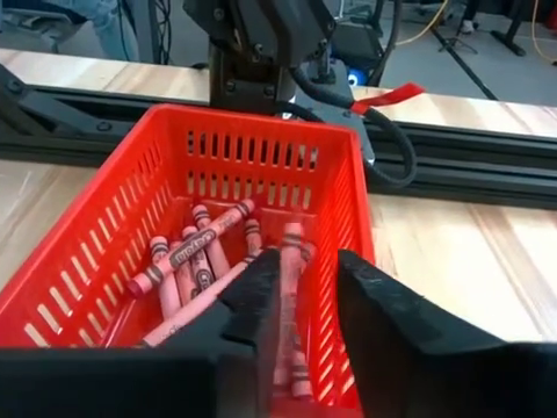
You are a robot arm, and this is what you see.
What's the camera depth reading for the spot at pixel x=24, y=65?
A) 78.2 cm
B) 36.3 cm
B
Tell me which of the spot at pixel x=405, y=129 and the spot at pixel x=304, y=194 sits nearer to the lens.
A) the spot at pixel x=304, y=194
B) the spot at pixel x=405, y=129
A
The spot at pixel x=182, y=297 and the spot at pixel x=490, y=238: which one is nearer to the camera?
A) the spot at pixel x=490, y=238
B) the spot at pixel x=182, y=297
B
Give me the depth of the spot at pixel x=441, y=278.
A) 9.6 cm
B) 20.4 cm
B
Quick one: depth of the spot at pixel x=409, y=167?
A) 8.3 cm
B) 16.9 cm
C) 24.2 cm
D) 11.8 cm
C
Can you measure the spot at pixel x=441, y=278 to the spot at pixel x=24, y=65?
A) 110.8 cm
B) 67.5 cm
C) 182.0 cm
D) 41.1 cm
D
